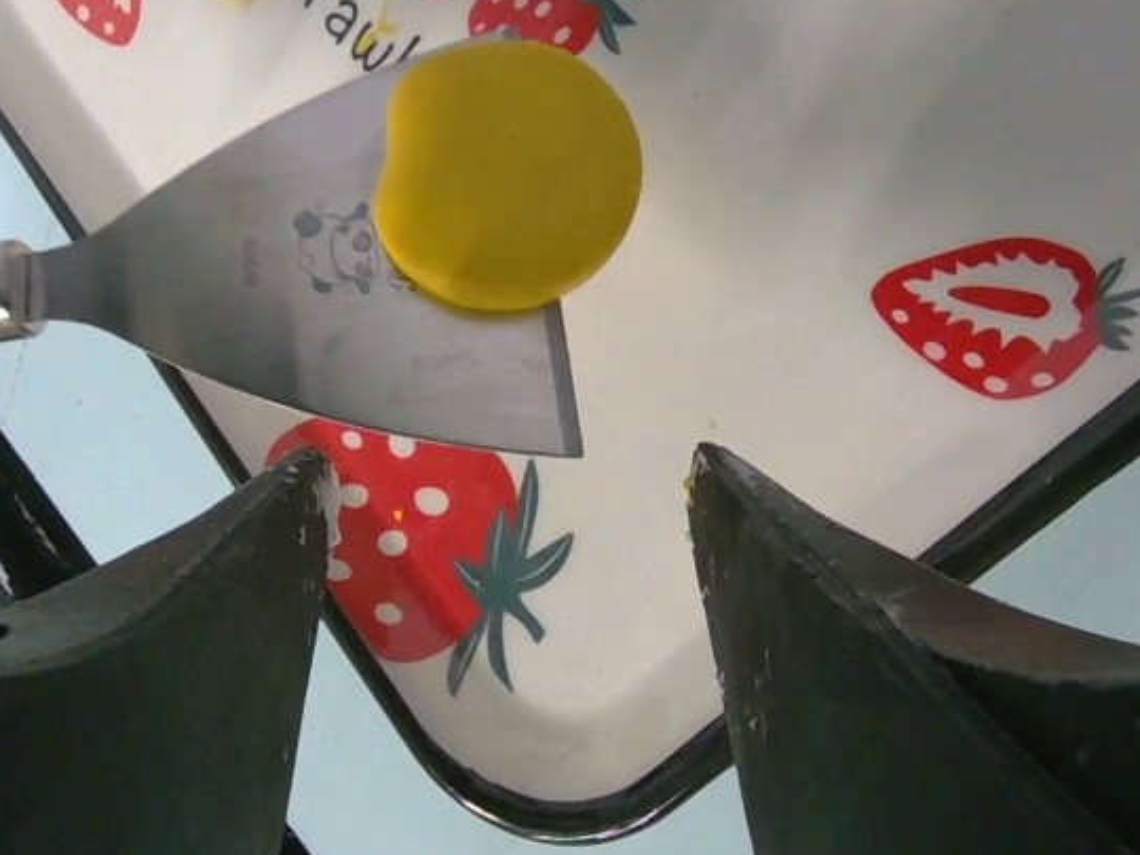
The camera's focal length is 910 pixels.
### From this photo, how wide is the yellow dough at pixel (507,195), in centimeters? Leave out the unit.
4.6

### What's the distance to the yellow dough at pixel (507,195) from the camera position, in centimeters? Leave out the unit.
15.8

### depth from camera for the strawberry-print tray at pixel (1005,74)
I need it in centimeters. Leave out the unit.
16.9

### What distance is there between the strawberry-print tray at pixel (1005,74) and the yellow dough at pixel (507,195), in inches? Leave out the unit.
3.8

